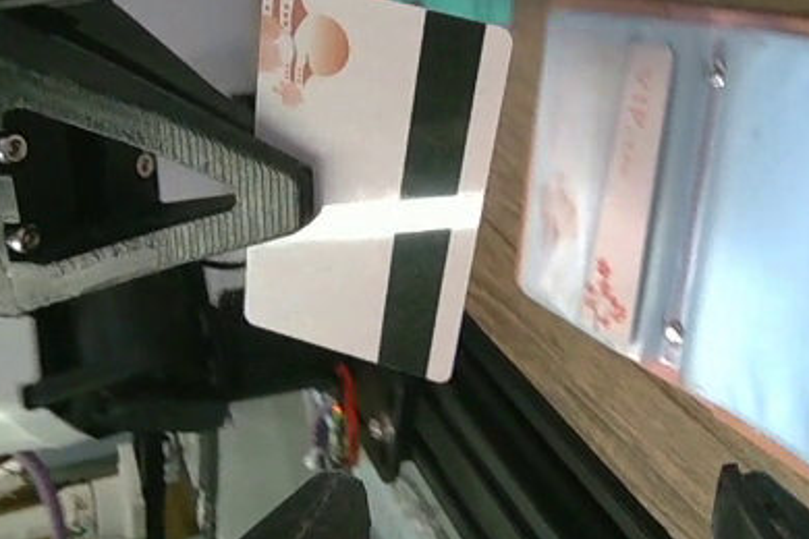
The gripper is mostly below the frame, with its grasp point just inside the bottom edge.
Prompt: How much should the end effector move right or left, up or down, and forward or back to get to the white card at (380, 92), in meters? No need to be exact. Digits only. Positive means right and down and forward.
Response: [-0.03, -0.03, 0.09]

